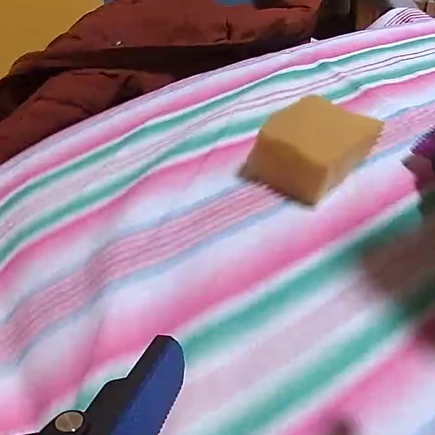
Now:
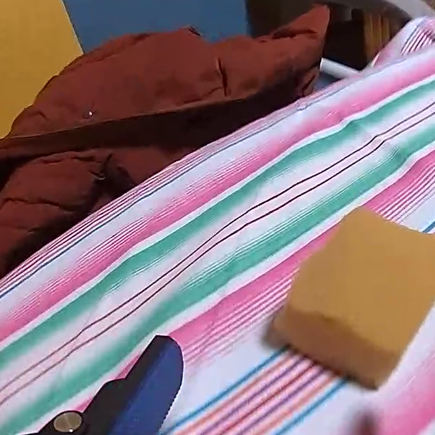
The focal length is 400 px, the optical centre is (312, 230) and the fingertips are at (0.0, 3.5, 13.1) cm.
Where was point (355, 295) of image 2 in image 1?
[303, 131]
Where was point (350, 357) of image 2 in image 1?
[295, 176]
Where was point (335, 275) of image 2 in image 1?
[291, 121]
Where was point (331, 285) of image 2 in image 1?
[287, 126]
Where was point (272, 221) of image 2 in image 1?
[254, 112]
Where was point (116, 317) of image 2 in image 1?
[129, 160]
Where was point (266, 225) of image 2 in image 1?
[249, 113]
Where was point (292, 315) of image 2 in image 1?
[260, 146]
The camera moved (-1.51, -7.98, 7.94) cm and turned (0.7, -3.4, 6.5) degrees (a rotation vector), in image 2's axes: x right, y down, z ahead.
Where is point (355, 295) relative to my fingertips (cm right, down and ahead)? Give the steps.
Match in image 1: (303, 131)
Lens distortion: small
Without the rotation = (303, 131) rotated by (-0.7, 3.4, -6.5) degrees = (316, 137)
Shift in y = 137 − 295 = -158 px
Pixels from centre = 137 − 230 = -93 px
Depth = (focal length × move down − pixels from centre × move ahead) ÷ shift = (400 × (-7.98) − (-93) × 7.94) ÷ (-158) = (-3192 − (-738.42)) ÷ (-158) = -2453.58 ÷ (-158) = 15.5 cm
Right of the camera = (x − centre x) × depth ÷ focal length = (355 − 312) × 15.5 ÷ 400 = 1.7 cm
Down from the camera = (y − centre y) × depth ÷ focal length = (295 − 230) × 15.5 ÷ 400 = 2.5 cm
From the fingertips = (right, down, depth) − fingertips = (1.7, 2.5, 15.5) − (0.0, 3.5, 13.1) = (1.7, -1.0, 2.4) cm
Between the fingers? no
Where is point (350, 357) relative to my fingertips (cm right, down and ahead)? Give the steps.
Match in image 1: (295, 176)
Lens distortion: small
Without the rotation = (295, 176) rotated by (-0.7, 3.4, -6.5) degrees = (313, 182)
Shift in y = 182 − 357 = -175 px
Pixels from centre = 182 − 230 = -48 px
Depth = (focal length × move down − pixels from centre × move ahead) ÷ shift = (400 × (-7.98) − (-48) × 7.94) ÷ (-175) = (-3192 − (-381.12)) ÷ (-175) = -2810.88 ÷ (-175) = 16.1 cm
Right of the camera ≈ 1.6 cm
Down from the camera ≈ 5.3 cm
From the fingertips = (right, down, depth) − fingertips = (1.6, 5.3, 16.1) − (0.0, 3.5, 13.1) = (1.6, 1.8, 3.0) cm
Between the fingers? no
